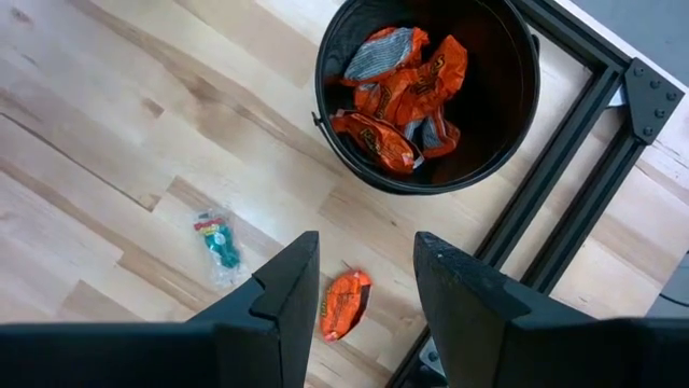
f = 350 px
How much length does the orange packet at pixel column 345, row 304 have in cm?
7.0 centimetres
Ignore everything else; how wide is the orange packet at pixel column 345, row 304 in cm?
3.9 centimetres
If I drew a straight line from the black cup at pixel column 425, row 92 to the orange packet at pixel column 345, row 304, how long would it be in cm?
20.0 centimetres
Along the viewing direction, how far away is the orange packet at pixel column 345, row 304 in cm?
32.4 centimetres
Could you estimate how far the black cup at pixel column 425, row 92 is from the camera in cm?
28.4 centimetres
